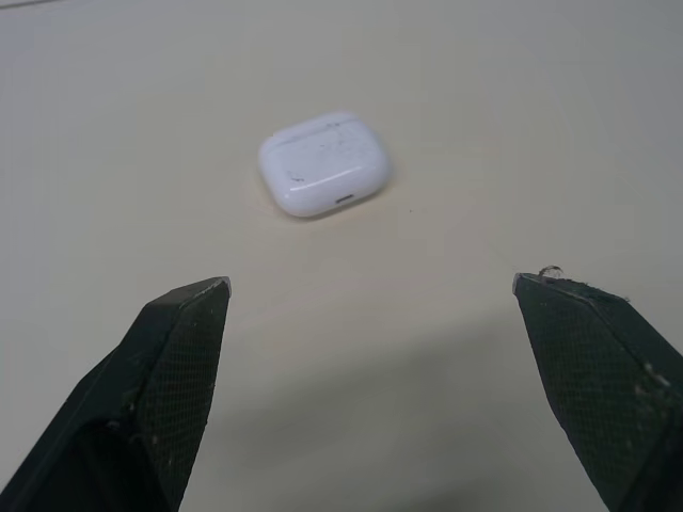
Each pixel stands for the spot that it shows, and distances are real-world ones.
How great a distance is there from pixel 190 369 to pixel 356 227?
0.341 feet

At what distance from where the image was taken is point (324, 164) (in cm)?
17.1

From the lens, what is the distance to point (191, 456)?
73 mm

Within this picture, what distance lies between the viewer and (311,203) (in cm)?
16.7

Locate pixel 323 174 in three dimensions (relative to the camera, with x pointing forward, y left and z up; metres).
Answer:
(0.168, 0.007, 0.033)

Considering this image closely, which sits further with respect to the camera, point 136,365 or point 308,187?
point 308,187

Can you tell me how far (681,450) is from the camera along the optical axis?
0.055 meters

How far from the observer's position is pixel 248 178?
0.183 m

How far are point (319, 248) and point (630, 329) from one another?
0.112 metres

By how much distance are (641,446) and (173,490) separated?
0.071 m

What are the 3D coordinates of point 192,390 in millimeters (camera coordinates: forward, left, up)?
(74, 27, -24)

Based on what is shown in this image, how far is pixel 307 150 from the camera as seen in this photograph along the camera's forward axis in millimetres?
174

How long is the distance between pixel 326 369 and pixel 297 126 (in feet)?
0.356

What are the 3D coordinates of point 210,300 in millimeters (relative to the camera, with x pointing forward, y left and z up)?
(87, 27, -9)

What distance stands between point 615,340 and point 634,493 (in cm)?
2.3

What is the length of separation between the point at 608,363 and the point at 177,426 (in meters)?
0.071

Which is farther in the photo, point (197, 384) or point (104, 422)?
point (197, 384)

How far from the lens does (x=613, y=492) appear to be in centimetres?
6.6

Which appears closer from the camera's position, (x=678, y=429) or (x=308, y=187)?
(x=678, y=429)

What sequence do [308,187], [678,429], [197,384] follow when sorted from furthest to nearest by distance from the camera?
1. [308,187]
2. [197,384]
3. [678,429]

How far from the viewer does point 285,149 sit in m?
0.175

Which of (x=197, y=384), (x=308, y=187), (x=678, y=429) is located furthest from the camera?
(x=308, y=187)

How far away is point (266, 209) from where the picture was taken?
0.570 feet
